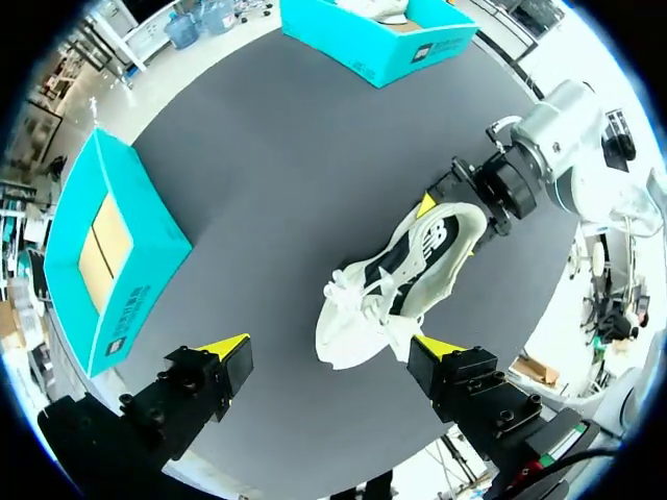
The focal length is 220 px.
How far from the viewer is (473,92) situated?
33.3 cm

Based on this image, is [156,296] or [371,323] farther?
[156,296]

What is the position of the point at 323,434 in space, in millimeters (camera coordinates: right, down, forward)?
(-16, 356, 330)

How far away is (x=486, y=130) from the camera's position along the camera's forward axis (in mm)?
202

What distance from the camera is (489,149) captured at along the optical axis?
33.6 centimetres

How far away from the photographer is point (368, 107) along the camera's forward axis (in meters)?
0.32

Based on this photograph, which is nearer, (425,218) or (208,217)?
(425,218)

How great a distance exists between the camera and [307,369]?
0.32 m

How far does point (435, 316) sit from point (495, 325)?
0.17m

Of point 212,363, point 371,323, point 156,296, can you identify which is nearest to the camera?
point 212,363

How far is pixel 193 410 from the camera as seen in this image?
0.151 ft

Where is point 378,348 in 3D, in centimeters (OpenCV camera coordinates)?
(6.2, 12.4, 27.1)

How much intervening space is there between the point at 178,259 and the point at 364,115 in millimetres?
389

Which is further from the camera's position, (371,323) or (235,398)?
(235,398)

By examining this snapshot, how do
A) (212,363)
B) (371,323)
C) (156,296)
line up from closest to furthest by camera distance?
(212,363) < (371,323) < (156,296)

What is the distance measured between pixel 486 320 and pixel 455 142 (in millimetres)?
350

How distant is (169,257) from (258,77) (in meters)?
0.36

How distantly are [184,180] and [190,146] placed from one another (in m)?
0.07

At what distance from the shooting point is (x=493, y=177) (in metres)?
0.19

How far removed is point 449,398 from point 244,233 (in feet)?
1.05

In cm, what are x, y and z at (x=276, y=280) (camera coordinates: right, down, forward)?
(-8.2, 3.7, 31.8)

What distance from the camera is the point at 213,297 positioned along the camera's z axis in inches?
12.29

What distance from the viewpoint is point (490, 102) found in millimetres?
337
